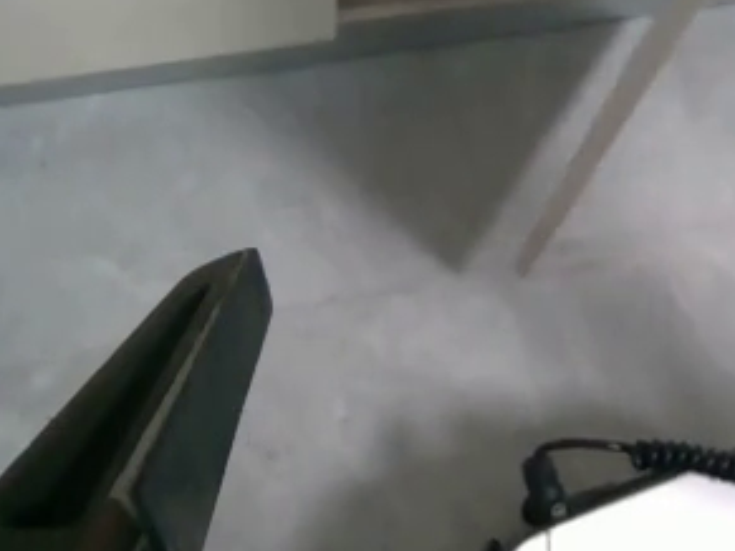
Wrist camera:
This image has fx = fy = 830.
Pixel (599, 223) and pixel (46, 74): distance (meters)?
0.552 m
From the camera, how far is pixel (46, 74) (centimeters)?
76.6 cm
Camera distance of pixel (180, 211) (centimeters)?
86.5 cm
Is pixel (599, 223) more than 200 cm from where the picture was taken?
no
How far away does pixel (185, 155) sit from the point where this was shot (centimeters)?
88.3 cm
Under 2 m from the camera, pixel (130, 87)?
yes
